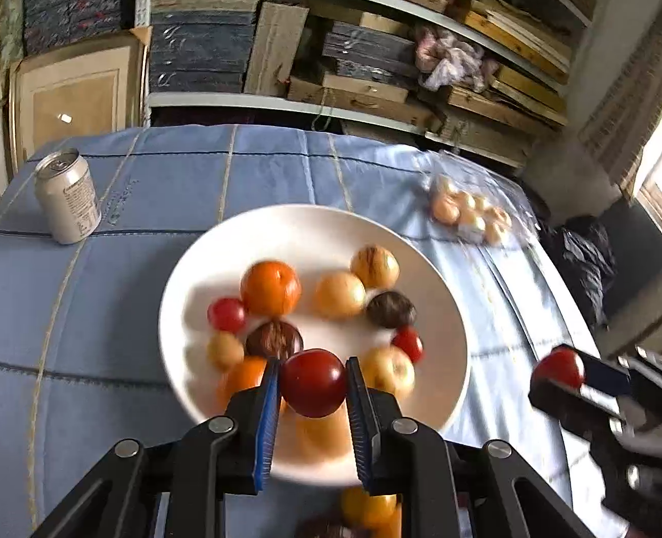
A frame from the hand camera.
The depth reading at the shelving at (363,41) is 95.6 cm.
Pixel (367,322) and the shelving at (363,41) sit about 113.8 cm from each other.
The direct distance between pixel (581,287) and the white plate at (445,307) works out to 84.1 cm.
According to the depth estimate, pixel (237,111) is 112.6 cm from the camera.
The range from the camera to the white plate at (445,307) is 28.3 cm.
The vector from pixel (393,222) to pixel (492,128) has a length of 118.9 cm.
